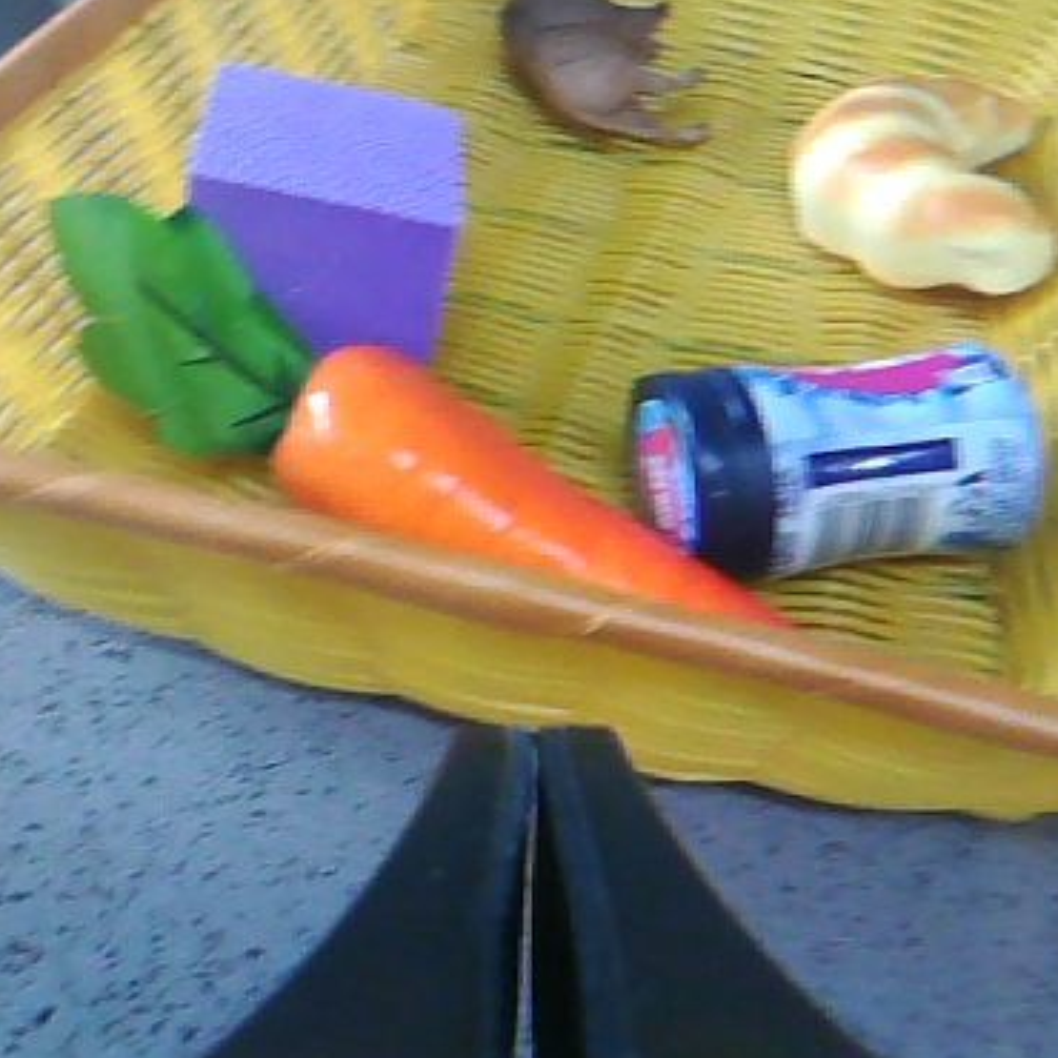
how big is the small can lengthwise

0.09 m.

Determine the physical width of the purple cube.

0.06 m.

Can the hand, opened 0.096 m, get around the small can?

Yes.

